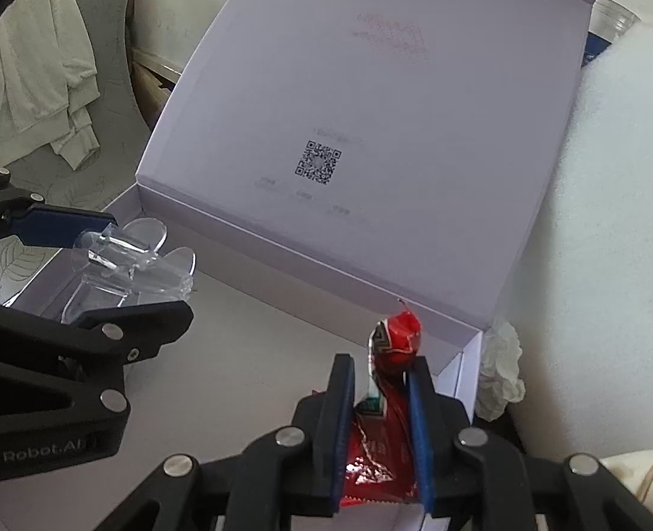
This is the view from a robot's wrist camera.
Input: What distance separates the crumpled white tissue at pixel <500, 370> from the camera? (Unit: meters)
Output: Roughly 0.172 meters.
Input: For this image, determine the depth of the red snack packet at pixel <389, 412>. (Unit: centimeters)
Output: Roughly 10.4 centimeters.
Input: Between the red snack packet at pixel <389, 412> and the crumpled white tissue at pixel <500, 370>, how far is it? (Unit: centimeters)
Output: Roughly 10.0 centimeters.
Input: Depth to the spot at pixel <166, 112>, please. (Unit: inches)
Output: Roughly 7.9 inches.
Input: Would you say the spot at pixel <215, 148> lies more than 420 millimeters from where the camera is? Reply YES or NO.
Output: NO.
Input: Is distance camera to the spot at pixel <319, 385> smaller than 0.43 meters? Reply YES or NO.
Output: YES.
